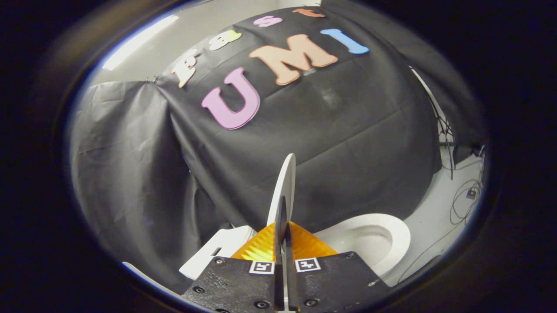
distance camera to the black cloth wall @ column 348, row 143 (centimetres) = 50.7
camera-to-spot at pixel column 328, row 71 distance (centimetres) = 45.3
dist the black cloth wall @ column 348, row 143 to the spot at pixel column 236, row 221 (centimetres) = 65.3
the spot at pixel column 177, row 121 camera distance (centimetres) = 62.8
